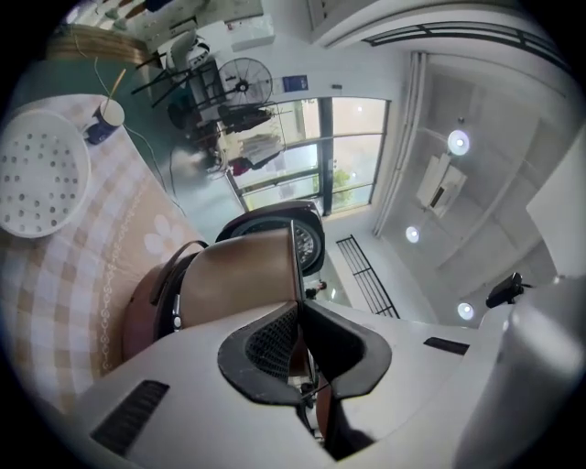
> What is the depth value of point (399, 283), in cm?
Depth: 408.3 centimetres.
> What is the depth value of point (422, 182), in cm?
Depth: 299.1 centimetres.
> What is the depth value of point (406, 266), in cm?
Depth: 444.1 centimetres.
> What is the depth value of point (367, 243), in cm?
Depth: 525.9 centimetres.
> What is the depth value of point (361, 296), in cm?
Depth: 405.3 centimetres.
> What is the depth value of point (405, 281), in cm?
Depth: 408.2 centimetres.
